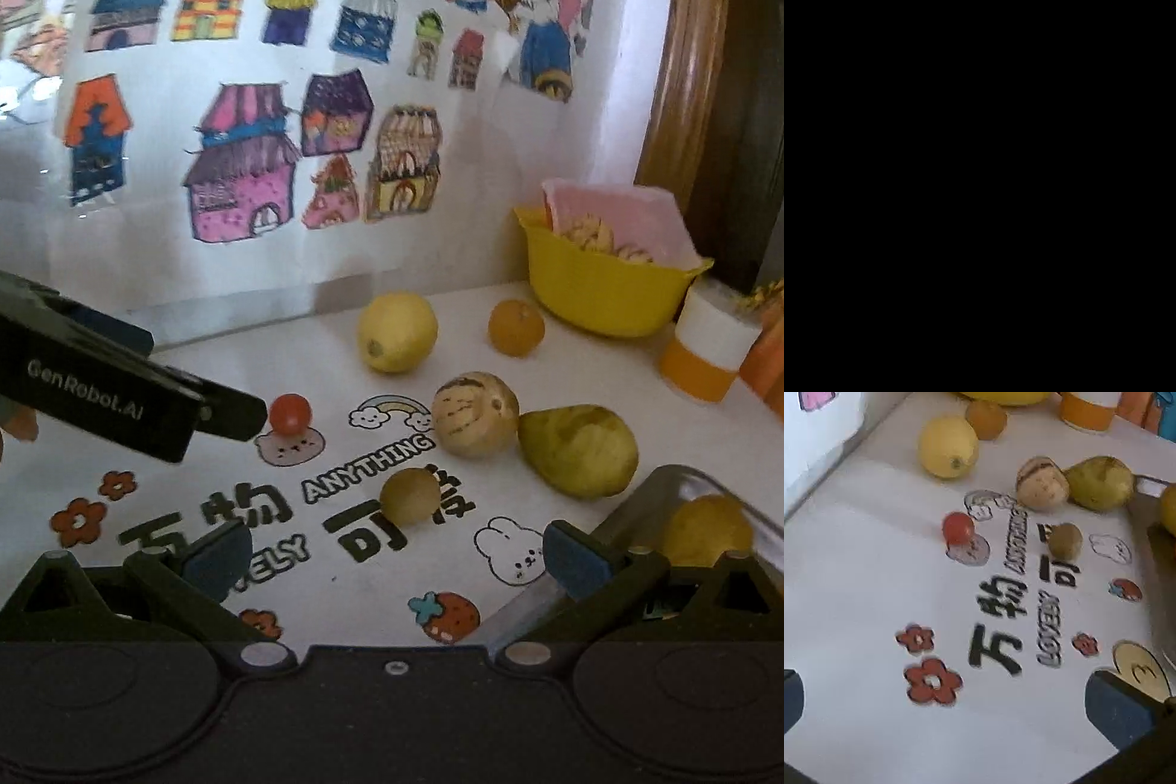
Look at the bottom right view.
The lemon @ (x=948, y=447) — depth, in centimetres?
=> 36.2
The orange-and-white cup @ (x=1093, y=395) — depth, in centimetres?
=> 53.5
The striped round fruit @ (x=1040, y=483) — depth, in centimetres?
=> 35.5
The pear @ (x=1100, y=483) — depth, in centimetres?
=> 37.5
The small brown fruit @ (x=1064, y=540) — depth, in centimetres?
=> 32.2
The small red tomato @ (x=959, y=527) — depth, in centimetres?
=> 31.4
